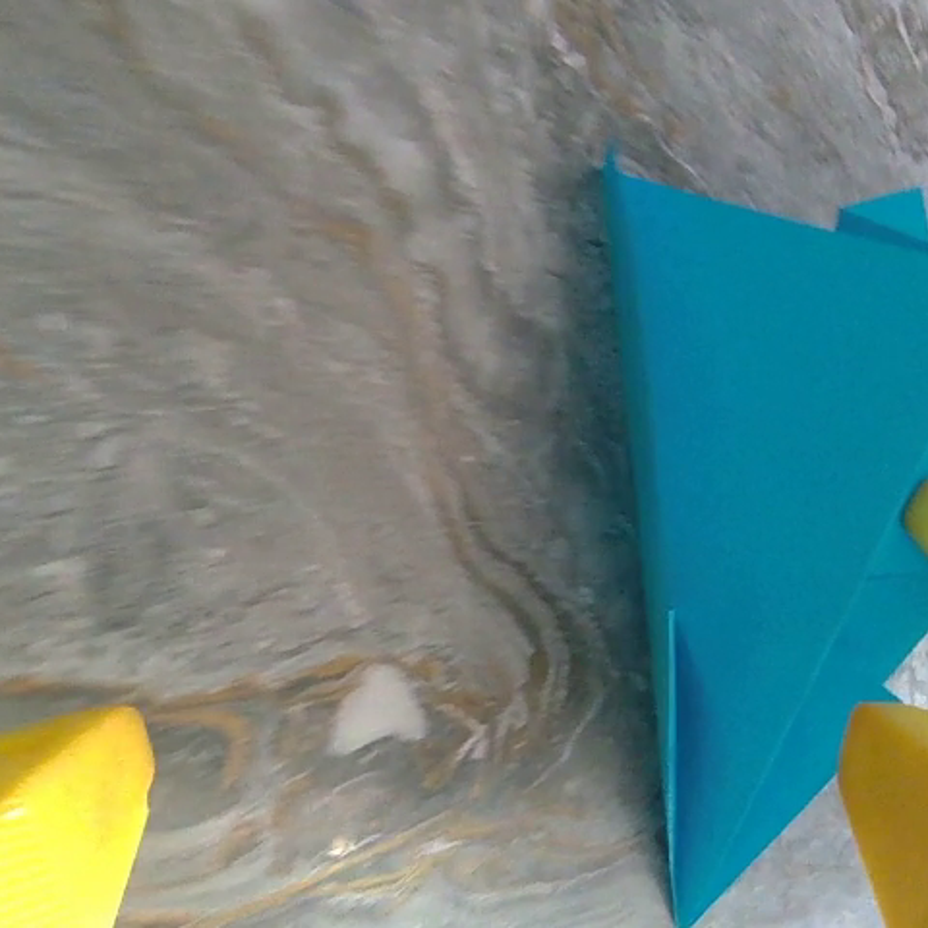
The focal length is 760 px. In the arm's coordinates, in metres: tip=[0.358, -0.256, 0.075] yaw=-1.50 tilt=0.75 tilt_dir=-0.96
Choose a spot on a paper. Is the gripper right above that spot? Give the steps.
Paper: at (782, 486)
Where the gripper would land: (296, 636)
Error right in the picture ~ 0.103 m
Error up in the picture ~ 0.023 m
Picture right, in the arm's axes = (cos(yaw), sin(yaw)) = (cos(-1.50), sin(-1.50)) = (0.071, -0.997)
Picture up, in the arm's axes = (-sin(yaw), cos(yaw)) = (0.997, 0.071)
Move = error right * picture right + error up * picture up = 0.103 * (0.071, -0.997) + 0.023 * (0.997, 0.071) = (0.030, -0.101) m
Target = tip + move = (0.358, -0.256) + (0.030, -0.101) = (0.388, -0.357) m
Distance to move = sqrt(0.030**2 + (-0.101)**2) = 0.105 m
Lined up (within 0.02 m)? 0.105 >= 0.02, so no
